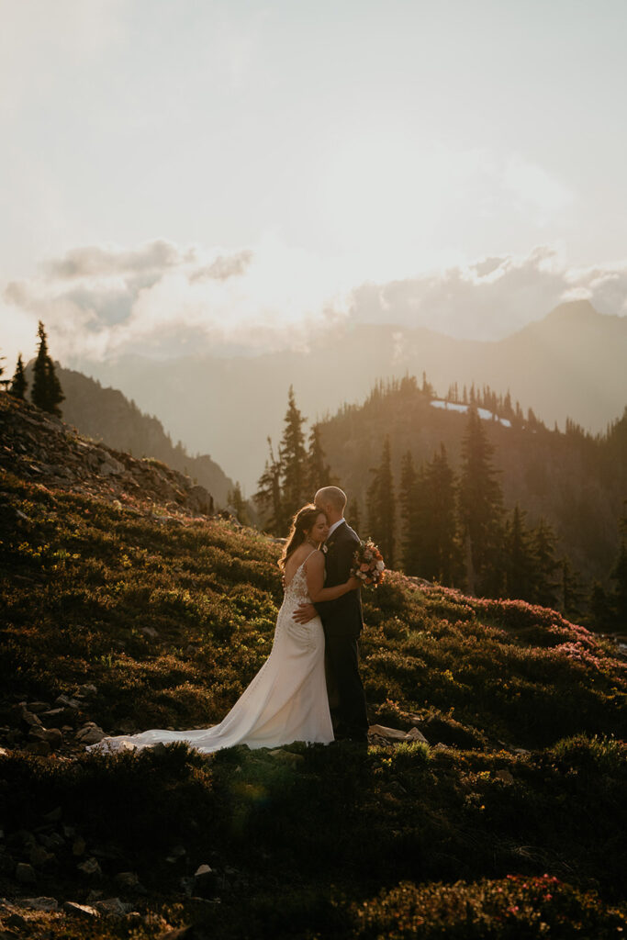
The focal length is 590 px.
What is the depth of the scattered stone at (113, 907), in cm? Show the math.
Opposite edges: (94, 905), (131, 908)
Physical size ≈ 32.3 cm
Apparent size = sqrt((131 - 94)^2 + (908 - 905)^2) = 37 px
Distance from the camera = focal length * physical size / apparent size = 590 * 32.3 / 37 = 515.1 cm
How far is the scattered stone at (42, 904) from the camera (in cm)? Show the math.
Opposite edges: (20, 902), (58, 906)
Physical size ≈ 32.7 cm
Apparent size = sqrt((58 - 20)^2 + (906 - 902)^2) = 38 px
Distance from the camera = focal length * physical size / apparent size = 590 * 32.7 / 38 = 507.7 cm
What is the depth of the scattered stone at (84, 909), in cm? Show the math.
Opposite edges: (63, 905), (99, 914)
Physical size ≈ 31.3 cm
Apparent size = sqrt((99 - 63)^2 + (914 - 905)^2) = 37 px
Distance from the camera = focal length * physical size / apparent size = 590 * 31.3 / 37 = 499.1 cm
